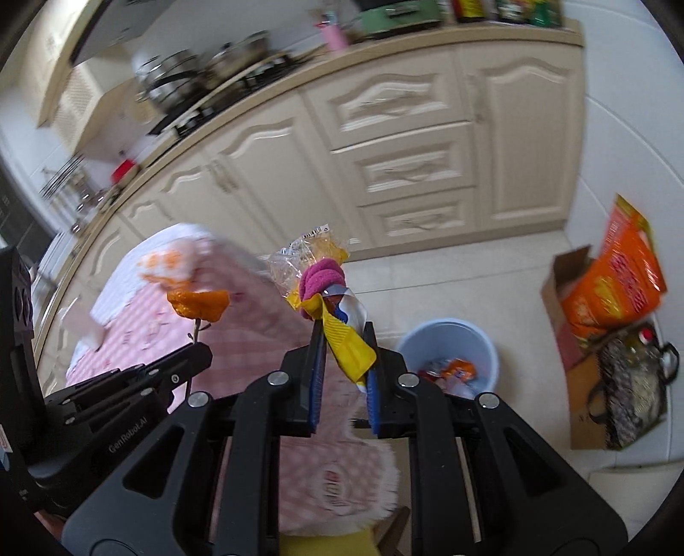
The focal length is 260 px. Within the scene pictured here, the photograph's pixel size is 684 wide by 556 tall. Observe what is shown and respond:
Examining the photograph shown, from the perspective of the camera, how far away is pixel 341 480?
25.7cm

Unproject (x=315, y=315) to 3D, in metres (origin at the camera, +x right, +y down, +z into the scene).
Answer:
(-0.013, 0.024, 0.118)

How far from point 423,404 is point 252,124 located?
80.3 cm

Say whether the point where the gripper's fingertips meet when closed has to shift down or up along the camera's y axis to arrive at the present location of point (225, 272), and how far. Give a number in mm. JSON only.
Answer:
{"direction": "up", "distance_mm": 26}

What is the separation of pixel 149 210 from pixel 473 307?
56.92 inches

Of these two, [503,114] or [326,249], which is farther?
[503,114]

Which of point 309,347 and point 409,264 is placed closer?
point 309,347

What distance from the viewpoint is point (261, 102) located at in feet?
1.983

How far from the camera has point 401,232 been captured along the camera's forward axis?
0.968 m

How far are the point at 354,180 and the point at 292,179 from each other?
0.202 meters

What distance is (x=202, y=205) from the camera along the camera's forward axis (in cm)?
95.1

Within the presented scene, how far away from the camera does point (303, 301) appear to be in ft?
0.399

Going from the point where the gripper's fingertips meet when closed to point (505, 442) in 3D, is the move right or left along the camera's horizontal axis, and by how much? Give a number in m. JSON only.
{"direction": "right", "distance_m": 0.041}

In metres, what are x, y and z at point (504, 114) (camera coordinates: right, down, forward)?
(0.436, -0.404, 0.534)

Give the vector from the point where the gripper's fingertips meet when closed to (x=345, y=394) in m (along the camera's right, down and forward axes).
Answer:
(0.001, 0.170, 0.248)

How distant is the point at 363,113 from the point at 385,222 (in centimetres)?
40.9

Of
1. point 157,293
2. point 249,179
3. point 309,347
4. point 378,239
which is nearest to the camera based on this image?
point 309,347

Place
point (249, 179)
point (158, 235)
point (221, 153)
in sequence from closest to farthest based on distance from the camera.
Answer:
point (158, 235) → point (221, 153) → point (249, 179)

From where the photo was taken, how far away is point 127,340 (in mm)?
252

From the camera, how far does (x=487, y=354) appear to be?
50.8 centimetres

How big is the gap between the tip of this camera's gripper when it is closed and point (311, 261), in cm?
4.2

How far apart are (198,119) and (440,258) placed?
3.524ft

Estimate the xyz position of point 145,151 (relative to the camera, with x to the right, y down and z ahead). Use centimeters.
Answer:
(-138.7, -78.1, 133.7)

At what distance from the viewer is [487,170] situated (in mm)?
692

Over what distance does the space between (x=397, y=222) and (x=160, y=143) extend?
1.587m

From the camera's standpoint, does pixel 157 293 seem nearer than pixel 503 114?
Yes

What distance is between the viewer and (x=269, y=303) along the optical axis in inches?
13.38
